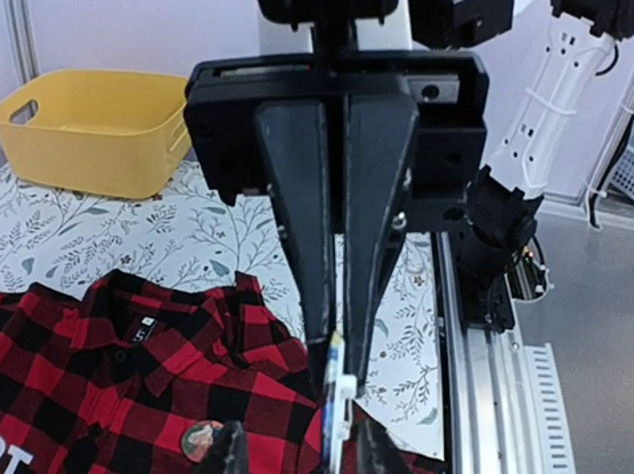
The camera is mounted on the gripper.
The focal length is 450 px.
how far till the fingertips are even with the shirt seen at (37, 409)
17.4 centimetres
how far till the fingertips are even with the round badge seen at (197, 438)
17.0 centimetres
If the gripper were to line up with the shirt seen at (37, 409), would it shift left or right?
left
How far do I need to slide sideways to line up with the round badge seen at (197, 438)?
9.2 centimetres to the left
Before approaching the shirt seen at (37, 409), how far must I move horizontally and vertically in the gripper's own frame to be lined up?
25.2 centimetres to the left / 23.6 centimetres down
